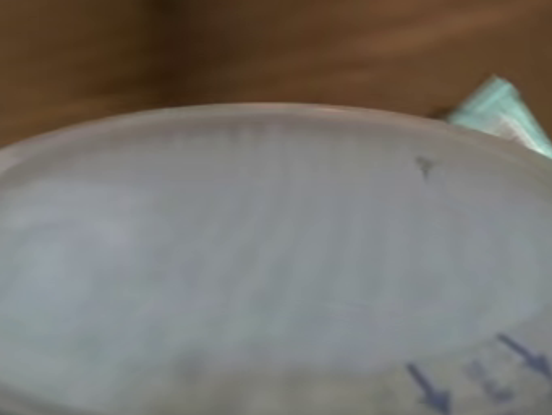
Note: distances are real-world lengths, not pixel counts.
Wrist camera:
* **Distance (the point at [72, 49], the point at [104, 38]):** 0.7 inches
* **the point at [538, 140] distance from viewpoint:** 11.4 inches
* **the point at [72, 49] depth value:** 11.2 inches
